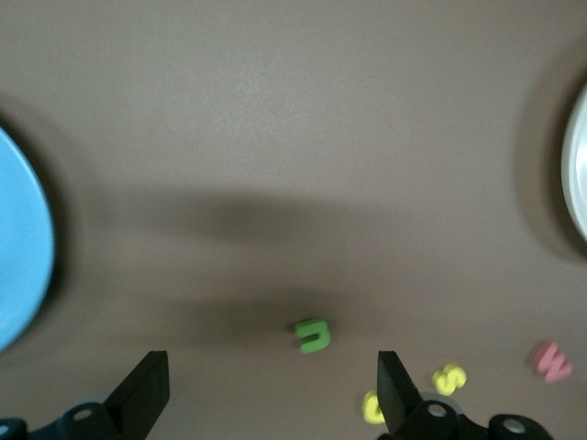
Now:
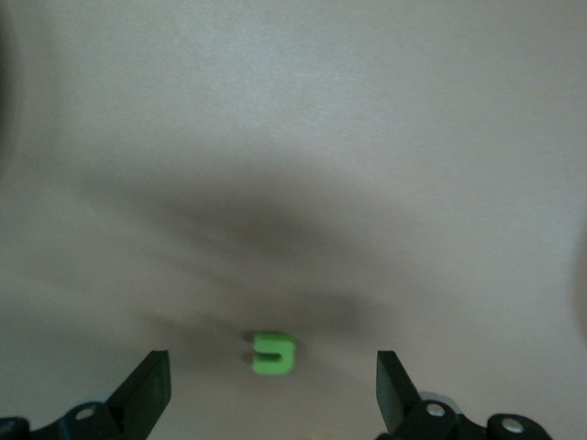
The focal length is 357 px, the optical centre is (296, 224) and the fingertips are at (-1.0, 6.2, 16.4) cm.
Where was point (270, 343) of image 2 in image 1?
[308, 327]
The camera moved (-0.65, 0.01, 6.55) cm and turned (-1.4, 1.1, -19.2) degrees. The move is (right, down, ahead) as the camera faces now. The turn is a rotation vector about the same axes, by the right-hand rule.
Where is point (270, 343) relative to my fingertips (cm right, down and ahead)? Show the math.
Same point in image 1: (308, 327)
Lens distortion: small
With the camera's turn undone = (308, 327) rotated by (1.4, -1.1, 19.2) degrees = (268, 315)
Disparity in y = 315 − 343 = -28 px
Pixels from centre = 315 − 224 = 91 px
Depth = (focal length × move down − pixels from centre × move ahead) ÷ disparity = (357 × 0.01 − 91 × 6.55) ÷ (-28) = (3.57 − 596.05) ÷ (-28) = -592.48 ÷ (-28) = 21.2 cm
Right of the camera = (x − centre x) × depth ÷ focal length = (270 − 296) × 21.2 ÷ 357 = -1.5 cm
Down from the camera = (y − centre y) × depth ÷ focal length = (343 − 224) × 21.2 ÷ 357 = 7.1 cm
Offset = (right, down, depth) − fingertips = (-1.5, 7.1, 21.2) − (-1.0, 6.2, 16.4) = (-0.5, 0.9, 4.8) cm
Would closing now pinch that exact spot? no
